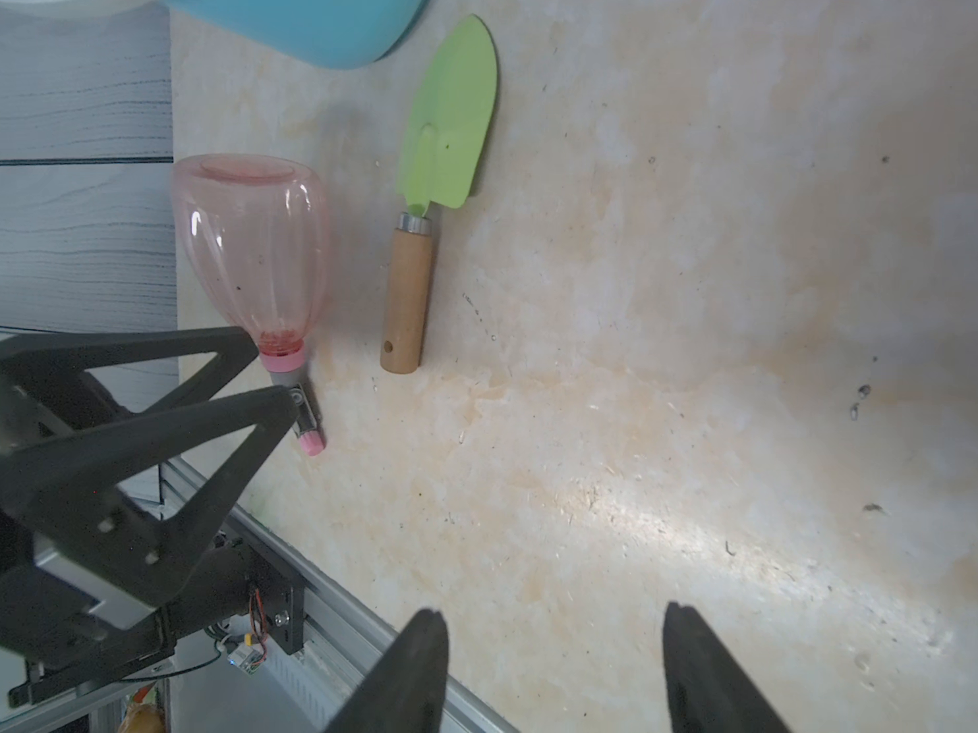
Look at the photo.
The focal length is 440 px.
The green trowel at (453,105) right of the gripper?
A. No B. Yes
A
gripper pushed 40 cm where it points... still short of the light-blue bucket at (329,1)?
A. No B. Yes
A
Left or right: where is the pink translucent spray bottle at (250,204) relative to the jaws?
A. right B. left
B
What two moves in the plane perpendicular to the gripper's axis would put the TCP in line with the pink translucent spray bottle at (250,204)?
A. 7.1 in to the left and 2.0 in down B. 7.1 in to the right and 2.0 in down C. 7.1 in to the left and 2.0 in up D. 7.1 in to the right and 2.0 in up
C
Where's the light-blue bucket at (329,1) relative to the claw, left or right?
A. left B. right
A
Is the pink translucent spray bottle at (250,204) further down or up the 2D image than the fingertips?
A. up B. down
A
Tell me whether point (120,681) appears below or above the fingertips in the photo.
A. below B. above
A
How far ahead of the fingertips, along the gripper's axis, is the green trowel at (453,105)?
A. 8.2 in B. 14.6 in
A
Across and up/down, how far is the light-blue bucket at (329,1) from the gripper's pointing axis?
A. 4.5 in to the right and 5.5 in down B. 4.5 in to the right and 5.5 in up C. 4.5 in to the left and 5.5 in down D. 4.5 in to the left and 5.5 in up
D
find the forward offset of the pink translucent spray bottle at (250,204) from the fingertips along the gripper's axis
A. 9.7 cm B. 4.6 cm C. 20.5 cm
C
